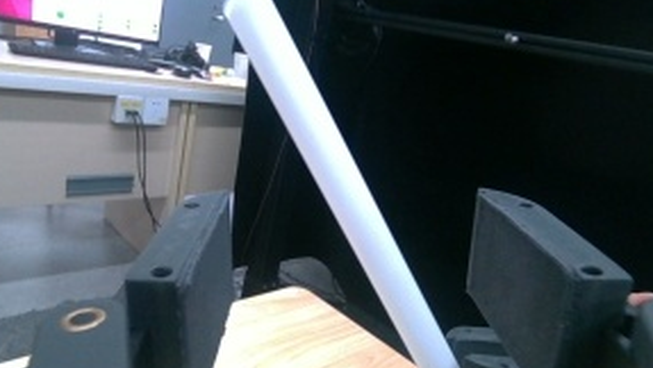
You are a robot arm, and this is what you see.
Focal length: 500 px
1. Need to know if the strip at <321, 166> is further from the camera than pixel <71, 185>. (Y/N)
N
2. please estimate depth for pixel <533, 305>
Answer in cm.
8 cm
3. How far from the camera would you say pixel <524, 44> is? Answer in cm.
114 cm
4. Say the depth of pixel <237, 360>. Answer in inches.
21 in
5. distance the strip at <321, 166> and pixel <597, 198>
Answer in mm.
1104 mm
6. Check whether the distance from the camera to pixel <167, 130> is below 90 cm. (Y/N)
N
